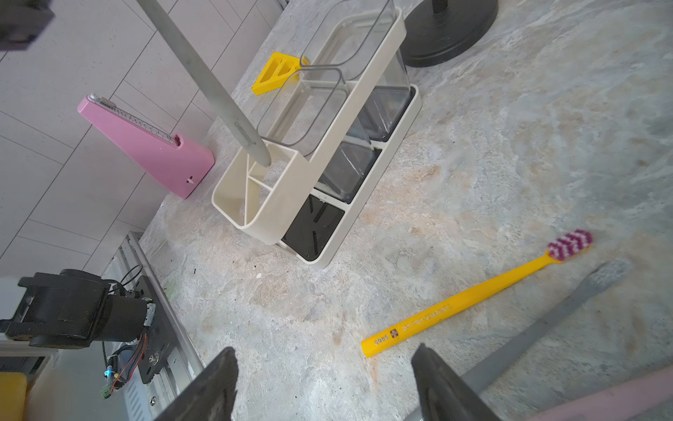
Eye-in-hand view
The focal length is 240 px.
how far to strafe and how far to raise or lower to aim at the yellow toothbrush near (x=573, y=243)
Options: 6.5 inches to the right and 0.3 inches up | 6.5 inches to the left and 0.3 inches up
6.5 inches to the right and 0.3 inches up
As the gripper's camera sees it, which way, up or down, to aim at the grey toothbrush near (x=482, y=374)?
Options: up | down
down
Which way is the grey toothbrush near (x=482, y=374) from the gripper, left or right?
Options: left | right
right
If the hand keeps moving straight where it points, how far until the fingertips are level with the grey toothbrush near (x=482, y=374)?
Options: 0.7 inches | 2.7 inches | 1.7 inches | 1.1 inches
1.7 inches
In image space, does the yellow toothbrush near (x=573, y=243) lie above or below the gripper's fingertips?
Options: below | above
above
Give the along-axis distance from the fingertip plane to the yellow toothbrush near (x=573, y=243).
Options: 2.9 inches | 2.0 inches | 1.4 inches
2.9 inches
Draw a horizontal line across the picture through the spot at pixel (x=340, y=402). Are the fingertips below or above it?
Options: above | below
above
